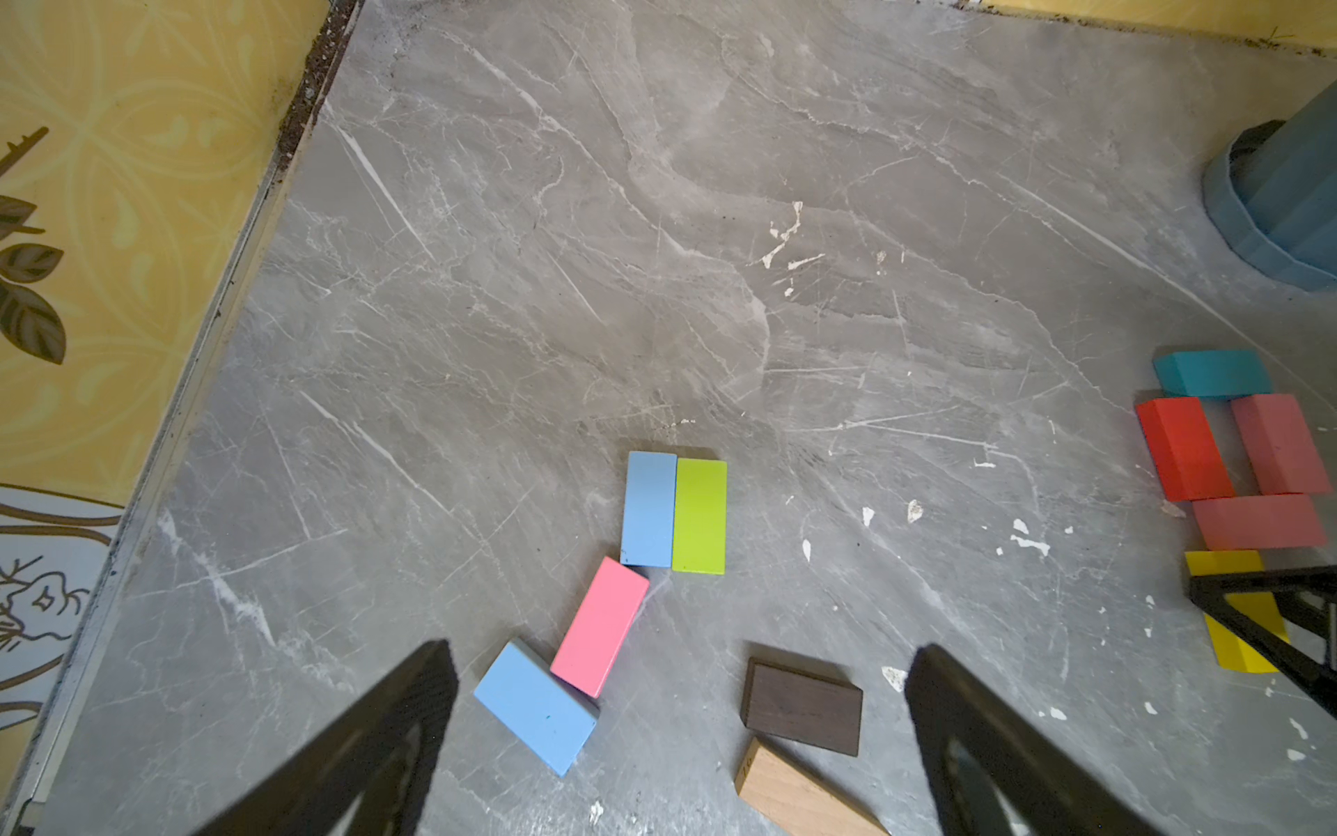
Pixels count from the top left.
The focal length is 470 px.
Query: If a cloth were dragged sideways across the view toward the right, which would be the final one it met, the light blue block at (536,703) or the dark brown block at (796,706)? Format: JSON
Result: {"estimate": "the dark brown block"}
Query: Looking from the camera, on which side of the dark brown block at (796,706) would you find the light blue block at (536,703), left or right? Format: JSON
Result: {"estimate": "left"}
